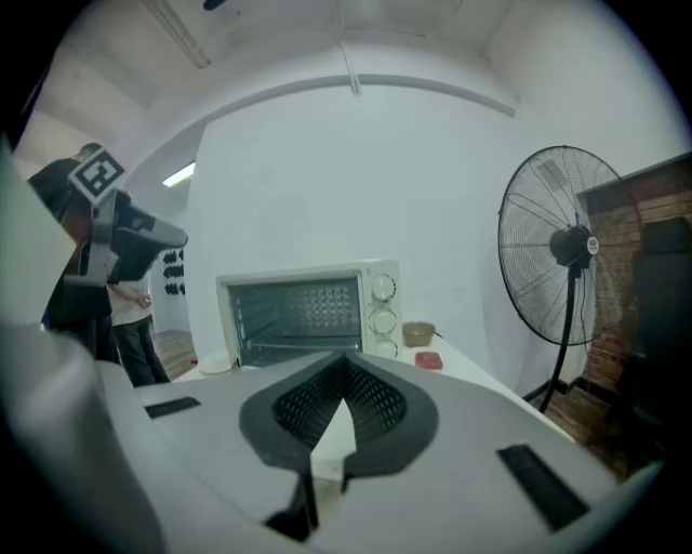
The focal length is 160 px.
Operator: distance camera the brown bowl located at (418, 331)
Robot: Around 471 mm
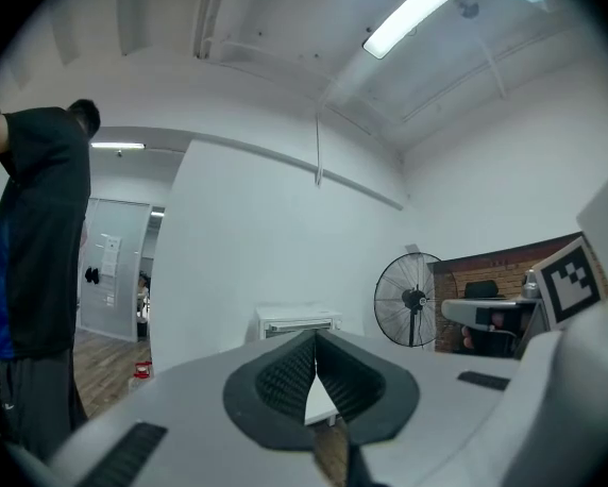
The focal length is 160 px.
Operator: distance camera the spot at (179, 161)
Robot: Around 1224 mm
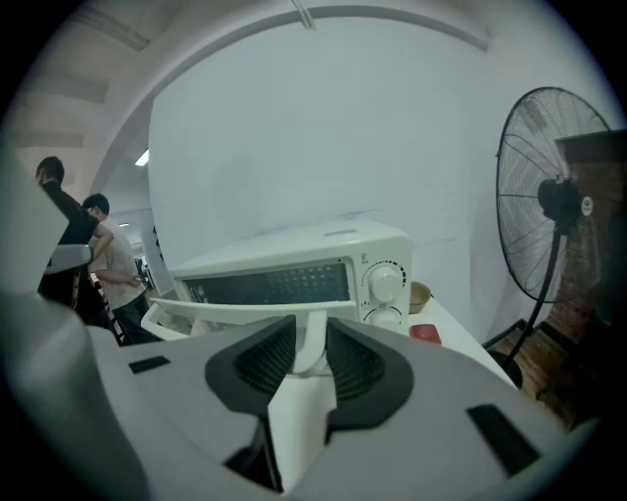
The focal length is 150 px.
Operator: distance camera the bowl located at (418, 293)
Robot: Around 367 mm
